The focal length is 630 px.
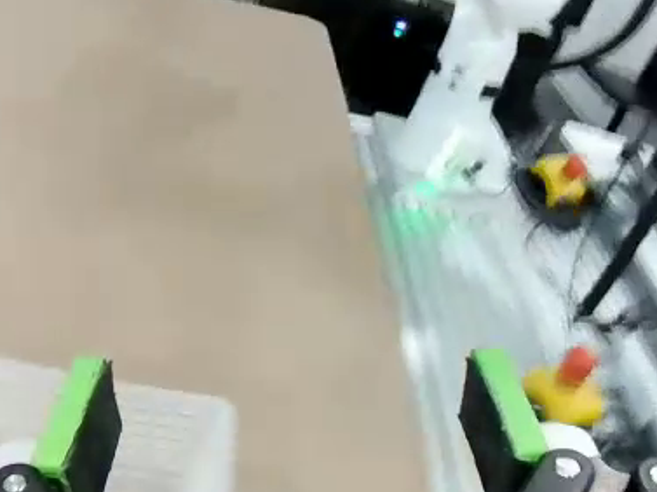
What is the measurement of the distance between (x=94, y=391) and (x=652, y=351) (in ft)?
2.708

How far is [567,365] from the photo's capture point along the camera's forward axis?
65.3cm

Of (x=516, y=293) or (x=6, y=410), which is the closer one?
(x=6, y=410)

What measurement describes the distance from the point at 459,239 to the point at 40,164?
2.000 feet

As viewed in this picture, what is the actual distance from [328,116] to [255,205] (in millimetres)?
236

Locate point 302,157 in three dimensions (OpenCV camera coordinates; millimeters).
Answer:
(-29, -98, 700)

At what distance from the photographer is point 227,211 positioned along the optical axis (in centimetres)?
58.4

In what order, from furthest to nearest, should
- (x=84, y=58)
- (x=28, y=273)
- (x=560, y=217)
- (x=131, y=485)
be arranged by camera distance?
(x=560, y=217)
(x=84, y=58)
(x=28, y=273)
(x=131, y=485)

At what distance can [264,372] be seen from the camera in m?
0.458

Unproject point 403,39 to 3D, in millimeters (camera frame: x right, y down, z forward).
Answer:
(352, -942, 2777)

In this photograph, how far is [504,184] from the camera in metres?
1.019

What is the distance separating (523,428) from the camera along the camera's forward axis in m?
0.115

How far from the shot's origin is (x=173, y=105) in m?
0.700

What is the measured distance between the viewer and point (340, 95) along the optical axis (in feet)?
2.791

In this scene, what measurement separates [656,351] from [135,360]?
687 mm

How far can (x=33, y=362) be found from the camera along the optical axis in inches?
15.42

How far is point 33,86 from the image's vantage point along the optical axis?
64.1cm

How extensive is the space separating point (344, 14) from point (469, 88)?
1.257 metres

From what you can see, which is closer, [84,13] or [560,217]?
[84,13]

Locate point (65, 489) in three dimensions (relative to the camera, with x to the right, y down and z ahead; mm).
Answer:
(-45, 44, 99)

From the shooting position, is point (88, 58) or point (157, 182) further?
point (88, 58)

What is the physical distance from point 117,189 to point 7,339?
0.661ft

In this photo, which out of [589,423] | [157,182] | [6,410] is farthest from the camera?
[589,423]
